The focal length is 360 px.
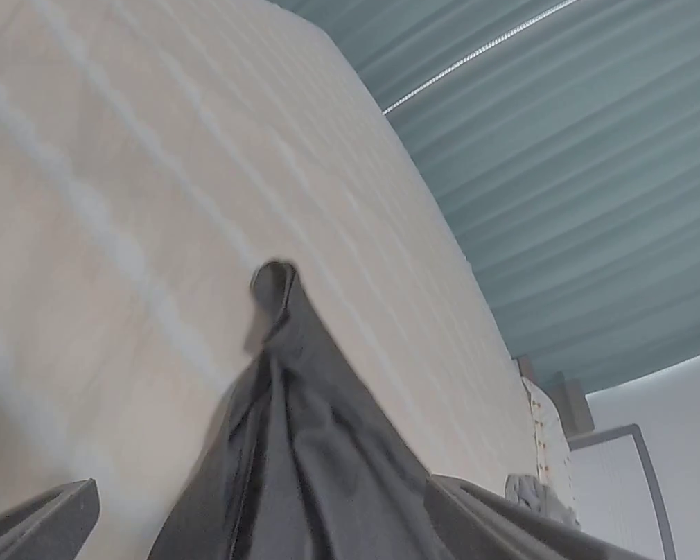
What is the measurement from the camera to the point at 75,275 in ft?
0.392

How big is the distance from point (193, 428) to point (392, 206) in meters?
0.536

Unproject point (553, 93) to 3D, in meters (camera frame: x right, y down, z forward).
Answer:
(0.791, -0.698, 1.241)

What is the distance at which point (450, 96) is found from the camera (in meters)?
1.334

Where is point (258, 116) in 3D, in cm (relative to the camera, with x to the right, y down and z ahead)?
(-8.4, -16.4, 33.2)

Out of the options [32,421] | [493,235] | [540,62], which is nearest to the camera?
[32,421]

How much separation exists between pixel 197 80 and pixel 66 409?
0.278 meters

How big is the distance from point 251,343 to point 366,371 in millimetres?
132

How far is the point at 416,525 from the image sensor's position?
0.856 feet

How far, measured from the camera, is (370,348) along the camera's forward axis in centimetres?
32.4

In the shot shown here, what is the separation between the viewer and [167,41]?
0.829ft

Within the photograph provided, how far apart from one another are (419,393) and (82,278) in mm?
349

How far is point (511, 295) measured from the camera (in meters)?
1.635

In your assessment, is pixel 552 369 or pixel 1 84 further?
pixel 552 369

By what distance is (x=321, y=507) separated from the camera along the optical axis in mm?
176

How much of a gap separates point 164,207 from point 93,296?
73 mm

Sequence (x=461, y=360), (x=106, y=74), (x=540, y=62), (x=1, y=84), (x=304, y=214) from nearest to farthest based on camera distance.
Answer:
1. (x=1, y=84)
2. (x=106, y=74)
3. (x=304, y=214)
4. (x=461, y=360)
5. (x=540, y=62)

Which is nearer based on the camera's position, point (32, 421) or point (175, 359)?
point (32, 421)

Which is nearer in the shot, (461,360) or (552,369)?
(461,360)

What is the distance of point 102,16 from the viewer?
0.195 m

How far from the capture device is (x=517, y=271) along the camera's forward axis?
157.9 centimetres

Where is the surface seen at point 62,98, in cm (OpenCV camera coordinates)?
(-14.7, -10.4, 14.2)

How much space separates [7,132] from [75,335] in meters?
0.103
